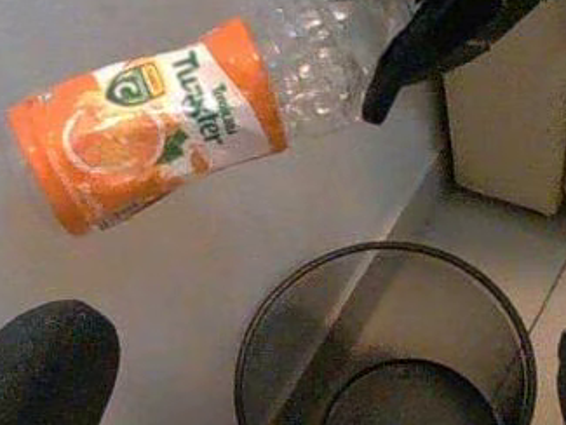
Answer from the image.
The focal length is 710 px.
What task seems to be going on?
Throwing a bottle into a bin
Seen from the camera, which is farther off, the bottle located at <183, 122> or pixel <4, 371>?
That's the bottle located at <183, 122>.
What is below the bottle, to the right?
A round, dark-rimmed mesh-like bin is below the bottle, to the right.
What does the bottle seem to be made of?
Clear plastic
